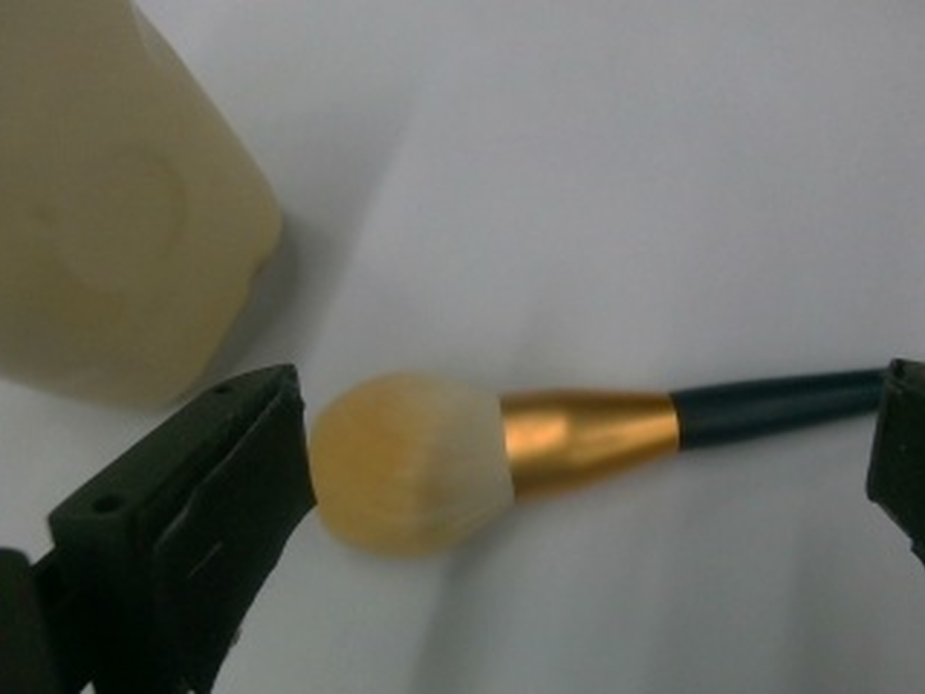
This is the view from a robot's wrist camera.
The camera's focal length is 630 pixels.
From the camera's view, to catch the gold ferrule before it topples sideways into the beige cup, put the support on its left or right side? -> Left
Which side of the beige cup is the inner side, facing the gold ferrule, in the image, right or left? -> Right
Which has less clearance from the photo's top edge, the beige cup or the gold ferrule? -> The beige cup
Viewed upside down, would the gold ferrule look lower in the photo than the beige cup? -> No
